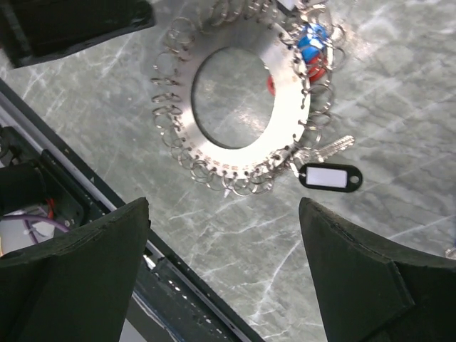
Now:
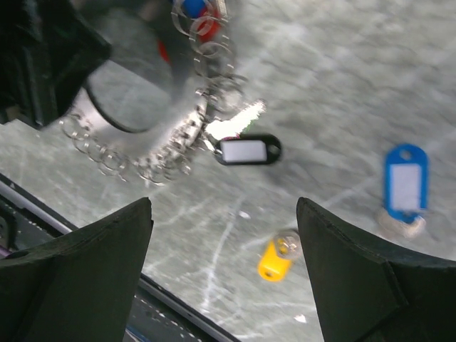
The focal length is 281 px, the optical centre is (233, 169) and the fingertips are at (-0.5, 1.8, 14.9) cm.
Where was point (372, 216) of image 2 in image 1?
[441, 252]
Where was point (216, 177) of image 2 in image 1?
[294, 196]
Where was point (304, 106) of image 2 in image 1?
[390, 146]
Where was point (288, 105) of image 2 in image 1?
[375, 143]
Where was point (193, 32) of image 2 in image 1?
[305, 73]
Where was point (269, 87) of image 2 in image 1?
[360, 126]
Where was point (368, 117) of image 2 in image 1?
[448, 163]
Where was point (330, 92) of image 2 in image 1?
[416, 137]
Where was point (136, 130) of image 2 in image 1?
[229, 147]
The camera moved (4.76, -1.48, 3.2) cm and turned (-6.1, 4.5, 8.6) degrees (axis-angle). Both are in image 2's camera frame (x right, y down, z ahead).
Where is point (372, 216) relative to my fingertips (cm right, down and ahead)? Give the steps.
Match in image 1: (441, 252)
Lens distortion: small
With the camera's turn undone = (441, 252) rotated by (6.1, -4.5, -8.6) degrees = (412, 189)
Parallax in x = 412 − 372 = 40 px
Pixels from centre = 412 − 233 = 179 px
Depth = (focal length × move right − pixels from centre × move ahead) / parallax = (281 × 4.76 − 179 × 3.2) / 40 = (1337.56 − 572.8) / 40 = 764.76 / 40 = 19.1 cm
Right of the camera = (x − centre x) × depth / focal length = (372 − 233) × 19.1 / 281 = 9.4 cm
Down from the camera = (y − centre y) × depth / focal length = (216 − 169) × 19.1 / 281 = 3.2 cm
Offset = (right, down, depth) − fingertips = (9.4, 3.2, 19.1) − (-0.5, 1.8, 14.9) = (9.9, 1.4, 4.2) cm
Between the fingers? no
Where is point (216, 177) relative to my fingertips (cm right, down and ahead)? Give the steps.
Match in image 1: (294, 196)
Lens distortion: small
With the camera's turn undone = (294, 196) rotated by (6.1, -4.5, -8.6) degrees = (272, 158)
Parallax in x = 272 − 216 = 56 px
Pixels from centre = 272 − 233 = 39 px
Depth = (focal length × move right − pixels from centre × move ahead) / parallax = (281 × 4.76 − 39 × 3.2) / 56 = (1337.56 − 124.8) / 56 = 1212.76 / 56 = 21.7 cm
Right of the camera = (x − centre x) × depth / focal length = (216 − 233) × 21.7 / 281 = -1.3 cm
Down from the camera = (y − centre y) × depth / focal length = (177 − 169) × 21.7 / 281 = 0.6 cm
Offset = (right, down, depth) − fingertips = (-1.3, 0.6, 21.7) − (-0.5, 1.8, 14.9) = (-0.8, -1.2, 6.8) cm
Between the fingers? no
